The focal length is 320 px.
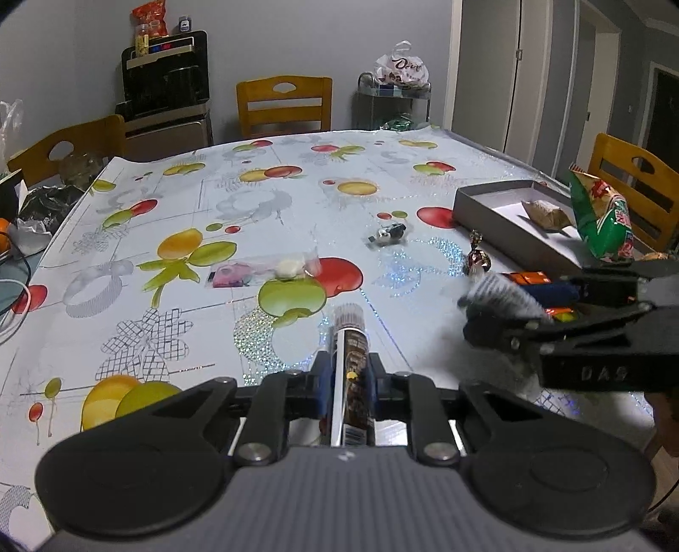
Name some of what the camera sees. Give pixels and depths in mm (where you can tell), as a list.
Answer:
- slim brown snack stick (352, 365): 145 mm
- fruit-print tablecloth (263, 204): 380 mm
- grey box (509, 221)

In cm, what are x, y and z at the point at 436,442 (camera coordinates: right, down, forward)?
(2.0, 3.5, 6.2)

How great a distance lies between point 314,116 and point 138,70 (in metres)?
0.857

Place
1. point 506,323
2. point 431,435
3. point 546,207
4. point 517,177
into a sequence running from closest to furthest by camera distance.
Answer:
point 431,435 < point 506,323 < point 546,207 < point 517,177

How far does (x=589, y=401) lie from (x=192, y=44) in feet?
5.178

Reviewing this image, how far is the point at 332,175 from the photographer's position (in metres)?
0.468

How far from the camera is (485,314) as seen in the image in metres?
0.168

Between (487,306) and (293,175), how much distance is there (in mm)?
382

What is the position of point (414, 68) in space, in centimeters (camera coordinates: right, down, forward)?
(32.3, -99.6, 118.9)

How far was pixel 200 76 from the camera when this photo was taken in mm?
1046

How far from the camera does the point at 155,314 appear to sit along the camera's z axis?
0.223 metres

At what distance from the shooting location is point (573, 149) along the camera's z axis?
90.10 inches

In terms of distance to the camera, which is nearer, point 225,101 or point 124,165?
point 124,165

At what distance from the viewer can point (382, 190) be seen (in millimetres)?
424

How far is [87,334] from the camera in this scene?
0.197 m

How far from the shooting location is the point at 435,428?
0.069m

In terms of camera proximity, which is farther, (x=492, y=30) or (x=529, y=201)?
(x=492, y=30)

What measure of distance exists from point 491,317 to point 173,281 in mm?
256
